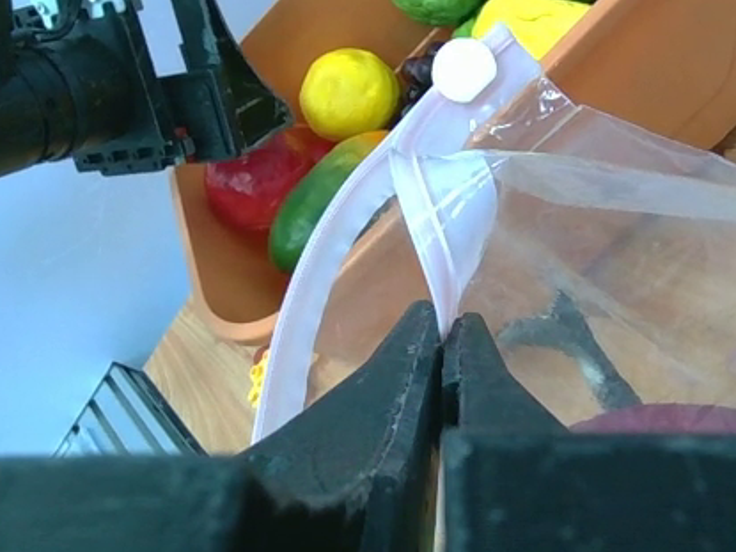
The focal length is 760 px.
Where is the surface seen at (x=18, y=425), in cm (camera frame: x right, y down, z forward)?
(-34.6, 14.8, 82.9)

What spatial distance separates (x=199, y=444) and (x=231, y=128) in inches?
14.00

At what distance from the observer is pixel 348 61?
0.545m

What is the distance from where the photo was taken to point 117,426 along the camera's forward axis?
79.3 centimetres

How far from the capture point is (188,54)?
1.358 feet

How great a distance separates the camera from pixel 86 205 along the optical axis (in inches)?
31.00

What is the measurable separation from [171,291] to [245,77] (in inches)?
18.05

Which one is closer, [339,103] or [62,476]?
[62,476]

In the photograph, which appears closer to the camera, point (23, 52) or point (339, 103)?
point (23, 52)

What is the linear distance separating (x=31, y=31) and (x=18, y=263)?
0.420 metres

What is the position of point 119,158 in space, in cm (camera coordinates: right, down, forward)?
(-13.6, -6.6, 44.4)

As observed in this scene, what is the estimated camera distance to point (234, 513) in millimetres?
38

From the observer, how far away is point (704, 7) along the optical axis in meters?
0.341

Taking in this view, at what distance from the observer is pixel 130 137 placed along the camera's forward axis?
1.405 feet

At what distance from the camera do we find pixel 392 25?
0.576 metres

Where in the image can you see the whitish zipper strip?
[344,226]

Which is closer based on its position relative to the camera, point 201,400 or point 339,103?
point 339,103

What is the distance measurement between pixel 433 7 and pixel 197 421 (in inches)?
16.29
